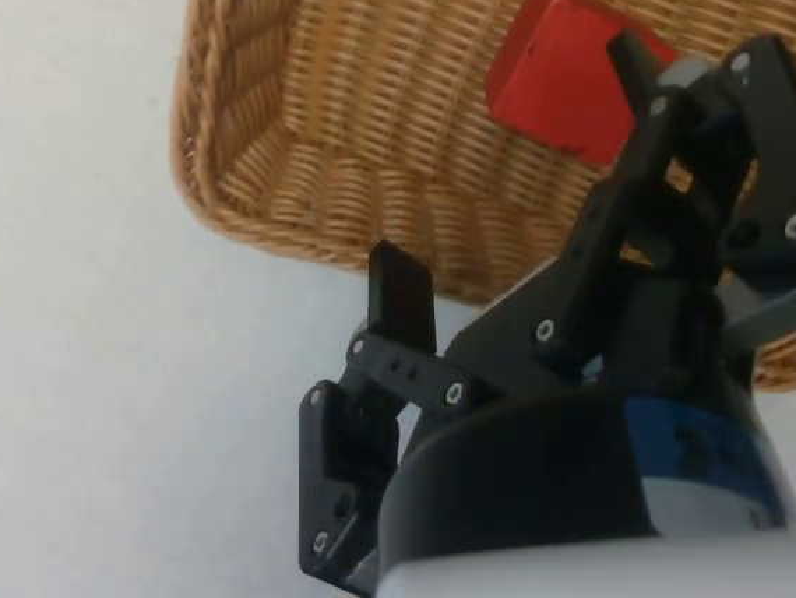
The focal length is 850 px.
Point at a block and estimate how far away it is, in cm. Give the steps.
Pixel: (566, 74)
Edges: (539, 143), (611, 8)
Span in pixels = √((611 − 539)² + (143 − 8)²) = 153 px
True span ≈ 5.5 cm
Depth = focal length × true span ÷ span in pixels = 850 × 5.5 ÷ 153 = 30.6 cm
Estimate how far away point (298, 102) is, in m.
0.369
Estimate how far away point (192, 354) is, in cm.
45.0
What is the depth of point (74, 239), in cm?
41.6
